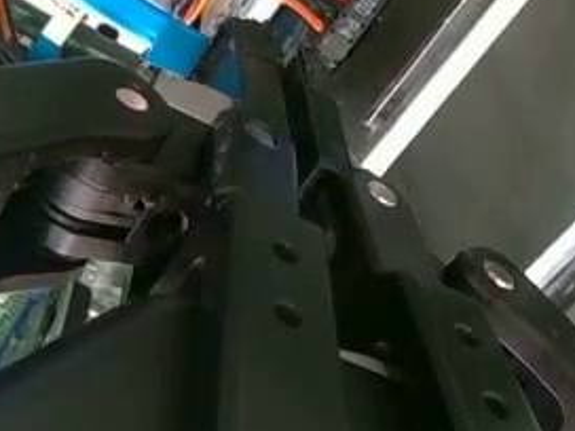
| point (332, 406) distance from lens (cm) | 7.5 |
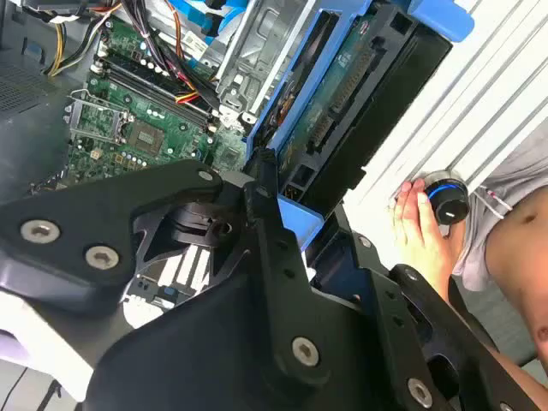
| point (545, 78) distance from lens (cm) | 41.7 |
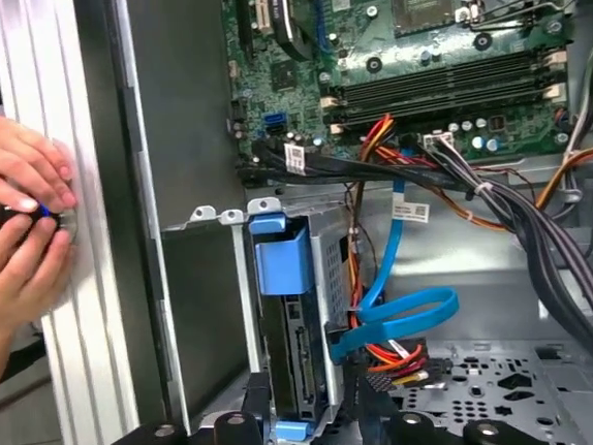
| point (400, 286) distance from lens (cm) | 33.6 |
